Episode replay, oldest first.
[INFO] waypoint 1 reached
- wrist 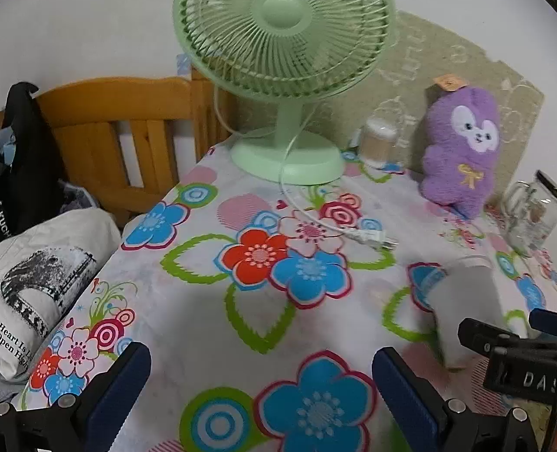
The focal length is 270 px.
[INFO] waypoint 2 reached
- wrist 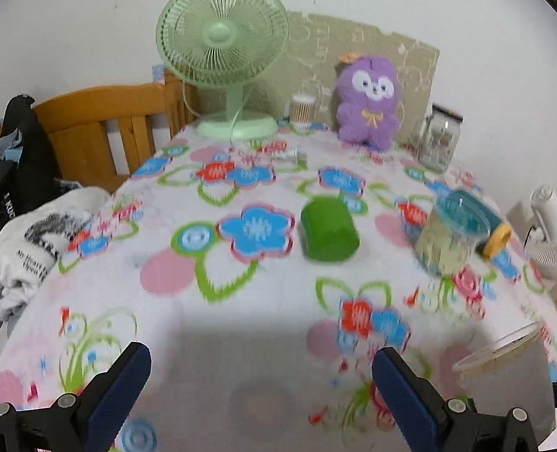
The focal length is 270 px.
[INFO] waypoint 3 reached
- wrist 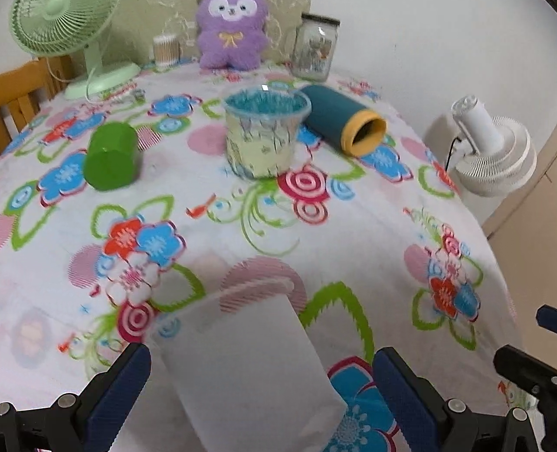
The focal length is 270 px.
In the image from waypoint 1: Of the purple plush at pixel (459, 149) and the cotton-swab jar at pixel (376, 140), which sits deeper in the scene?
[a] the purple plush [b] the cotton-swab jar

b

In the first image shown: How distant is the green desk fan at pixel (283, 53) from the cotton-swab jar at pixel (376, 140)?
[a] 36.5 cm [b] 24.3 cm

b

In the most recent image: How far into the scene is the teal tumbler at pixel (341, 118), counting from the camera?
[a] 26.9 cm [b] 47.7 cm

a

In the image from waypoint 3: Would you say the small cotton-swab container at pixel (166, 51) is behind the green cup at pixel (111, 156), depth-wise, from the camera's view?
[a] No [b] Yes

b

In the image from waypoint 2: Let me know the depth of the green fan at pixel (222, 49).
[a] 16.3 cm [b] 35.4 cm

b

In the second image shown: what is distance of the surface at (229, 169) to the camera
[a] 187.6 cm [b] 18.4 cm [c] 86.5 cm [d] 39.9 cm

d

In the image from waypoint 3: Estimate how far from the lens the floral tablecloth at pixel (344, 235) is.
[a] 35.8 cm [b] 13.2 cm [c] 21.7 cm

c

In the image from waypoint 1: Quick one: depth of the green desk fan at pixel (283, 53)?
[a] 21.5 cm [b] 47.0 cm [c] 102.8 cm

a

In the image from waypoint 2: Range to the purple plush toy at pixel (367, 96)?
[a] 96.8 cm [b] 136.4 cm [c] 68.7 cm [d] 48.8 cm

d

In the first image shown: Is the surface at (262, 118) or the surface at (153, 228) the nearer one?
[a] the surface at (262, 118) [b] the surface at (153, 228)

b

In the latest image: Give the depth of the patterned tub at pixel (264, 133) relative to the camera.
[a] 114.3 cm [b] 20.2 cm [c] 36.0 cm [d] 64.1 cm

b

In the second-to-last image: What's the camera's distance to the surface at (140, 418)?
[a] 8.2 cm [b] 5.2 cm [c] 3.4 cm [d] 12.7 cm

d

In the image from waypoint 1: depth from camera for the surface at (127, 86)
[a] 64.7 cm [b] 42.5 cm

b

